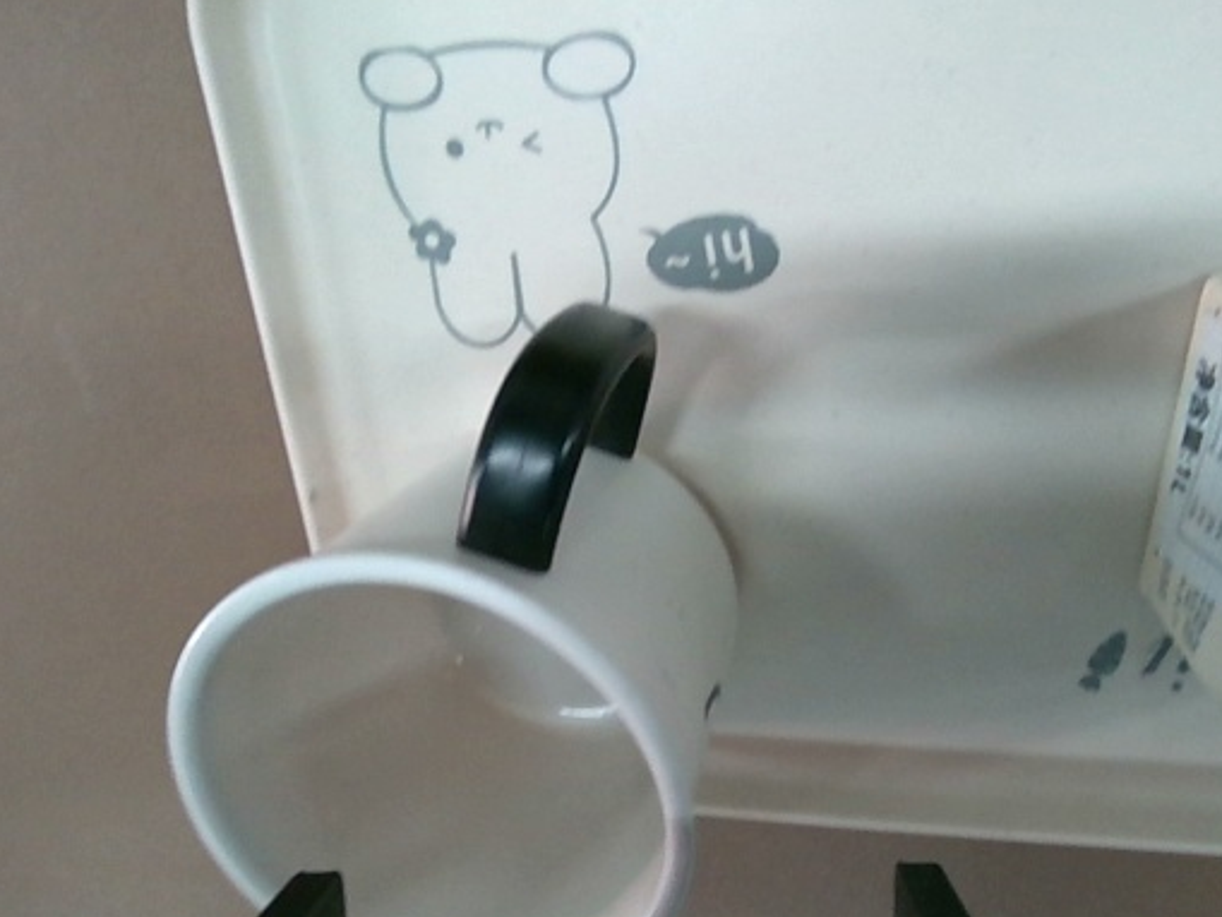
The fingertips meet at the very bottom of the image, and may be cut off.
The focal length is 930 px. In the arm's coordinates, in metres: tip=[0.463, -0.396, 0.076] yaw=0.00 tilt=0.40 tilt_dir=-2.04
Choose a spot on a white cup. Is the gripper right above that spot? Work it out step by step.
White cup: pixel (471, 776)
Where the gripper would land: (634, 860)
Offset right in the image: about -0.050 m
Offset up in the image: about -0.020 m (measured in the arm's xy plane; from this camera angle, the point appears above the landing spot)
Image right, in the arm's axes = (cos(yaw), sin(yaw)) = (cos(0.00), sin(0.00)) = (1.000, 0.000)
Image up, in the arm's axes = (-sin(yaw), cos(yaw)) = (0.000, 1.000)
Move = offset right * image right + offset up * image up = -0.050 * (1.000, 0.000) + (-0.020) * (0.000, 1.000) = (-0.050, -0.020) m
New position = tip + move = (0.463, -0.396) + (-0.050, -0.020) = (0.413, -0.416) m
Length of the move = sqrt((-0.050)^2 + (-0.020)^2) = 0.054 m
Lined up (within 0.02 m)? 0.054 >= 0.02, so no
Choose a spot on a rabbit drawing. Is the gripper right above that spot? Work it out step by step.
Rabbit drawing: pixel (490, 186)
Where the gripper would land: (634, 860)
Offset right in the image: about -0.045 m
Offset up in the image: about 0.110 m
Image right, in the arm's axes = (cos(yaw), sin(yaw)) = (cos(0.00), sin(0.00)) = (1.000, 0.000)
Image up, in the arm's axes = (-sin(yaw), cos(yaw)) = (0.000, 1.000)
Move = offset right * image right + offset up * image up = -0.045 * (1.000, 0.000) + 0.110 * (0.000, 1.000) = (-0.045, 0.110) m
New position = tip + move = (0.463, -0.396) + (-0.045, 0.110) = (0.418, -0.286) m
Length of the move = sqrt((-0.045)^2 + 0.110^2) = 0.119 m
Lined up (within 0.02 m)? 0.119 >= 0.02, so no
